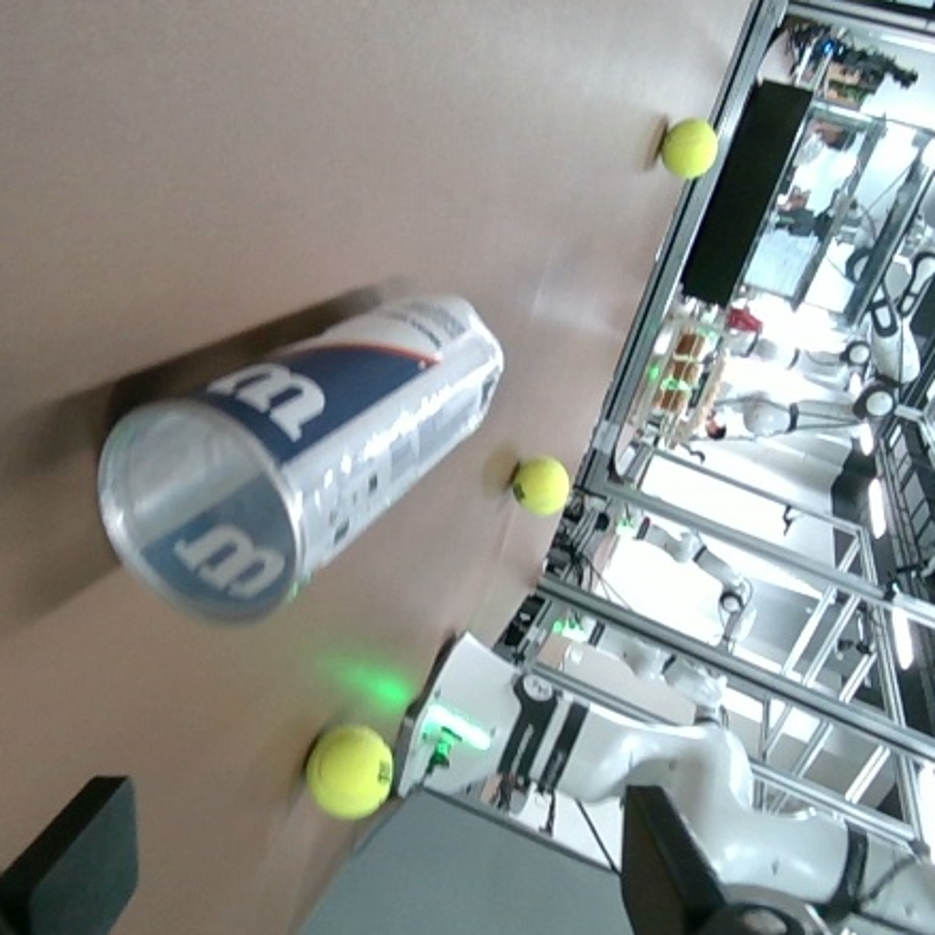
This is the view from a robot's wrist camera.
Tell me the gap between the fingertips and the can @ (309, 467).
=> 12.6 centimetres
